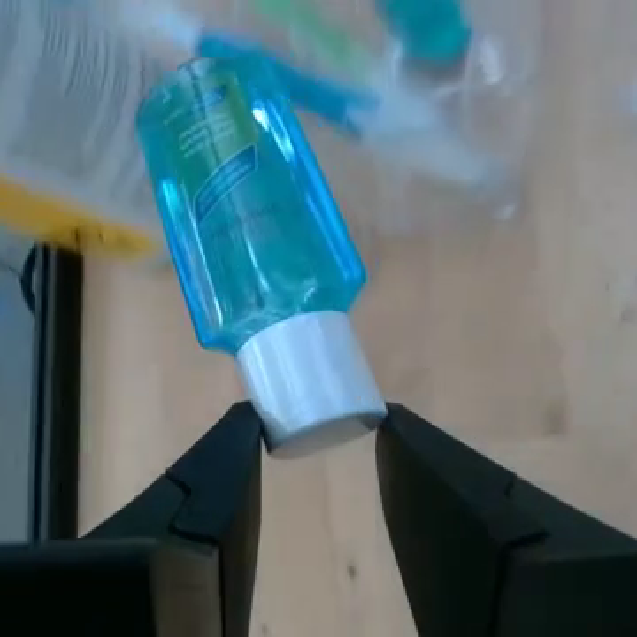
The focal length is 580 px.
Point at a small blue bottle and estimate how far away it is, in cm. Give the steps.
Position in the image: (259, 241)
Opposite edges: (180, 280), (344, 225)
Span in the image = √((344 − 180)² + (280 − 225)²) = 173 px
Actual span ≈ 3.2 cm
Distance from the camera = focal length × actual span ÷ span in the image = 580 × 3.2 ÷ 173 = 10.7 cm
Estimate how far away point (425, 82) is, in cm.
24.1
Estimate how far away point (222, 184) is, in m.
0.103
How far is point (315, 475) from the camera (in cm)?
24.2
